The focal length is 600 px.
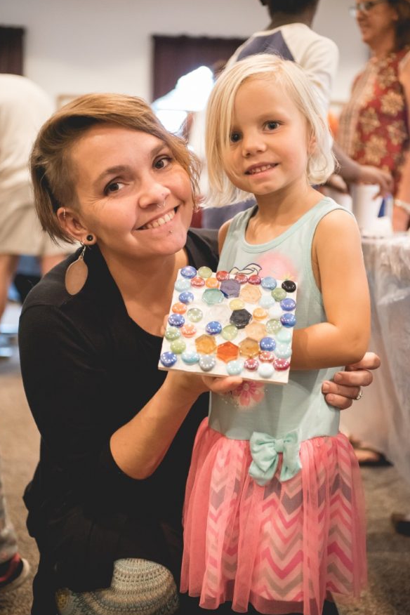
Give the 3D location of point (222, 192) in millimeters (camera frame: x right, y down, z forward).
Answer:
(32, -208, 1083)

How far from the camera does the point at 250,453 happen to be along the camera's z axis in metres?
0.93

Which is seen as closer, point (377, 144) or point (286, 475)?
point (286, 475)

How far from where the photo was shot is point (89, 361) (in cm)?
107

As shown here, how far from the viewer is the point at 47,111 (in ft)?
8.53

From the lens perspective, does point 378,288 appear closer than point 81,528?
No

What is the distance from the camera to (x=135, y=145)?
0.99 m

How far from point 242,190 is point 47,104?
1.83m

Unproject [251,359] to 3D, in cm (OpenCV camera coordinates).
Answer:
(6, 7, 79)

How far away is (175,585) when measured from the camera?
106cm

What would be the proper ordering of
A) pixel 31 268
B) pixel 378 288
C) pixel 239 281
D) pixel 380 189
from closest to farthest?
pixel 239 281 < pixel 378 288 < pixel 380 189 < pixel 31 268

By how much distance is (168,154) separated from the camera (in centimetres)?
104

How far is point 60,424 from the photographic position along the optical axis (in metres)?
1.06

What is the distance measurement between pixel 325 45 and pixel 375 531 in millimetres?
1306

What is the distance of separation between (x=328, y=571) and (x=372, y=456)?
1155 millimetres

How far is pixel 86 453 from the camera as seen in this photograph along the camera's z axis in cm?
106

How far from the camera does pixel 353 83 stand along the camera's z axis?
2.05 meters

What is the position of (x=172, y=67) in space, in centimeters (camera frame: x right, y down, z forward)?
(-36, -263, 655)

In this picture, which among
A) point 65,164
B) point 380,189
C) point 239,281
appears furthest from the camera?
point 380,189

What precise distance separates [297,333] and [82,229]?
44cm

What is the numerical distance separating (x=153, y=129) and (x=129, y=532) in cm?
71

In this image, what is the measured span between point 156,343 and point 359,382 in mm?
362
